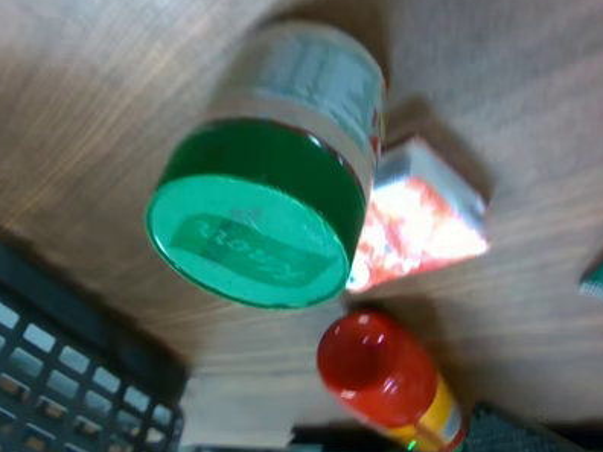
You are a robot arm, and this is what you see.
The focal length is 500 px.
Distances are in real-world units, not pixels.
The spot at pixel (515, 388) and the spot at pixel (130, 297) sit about 288 mm from each other.
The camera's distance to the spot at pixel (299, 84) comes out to 153 mm.
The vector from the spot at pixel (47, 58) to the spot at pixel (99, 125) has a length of 40 mm.
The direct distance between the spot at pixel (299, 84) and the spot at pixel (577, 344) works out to 234 mm.
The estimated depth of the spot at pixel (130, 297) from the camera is 389 mm.
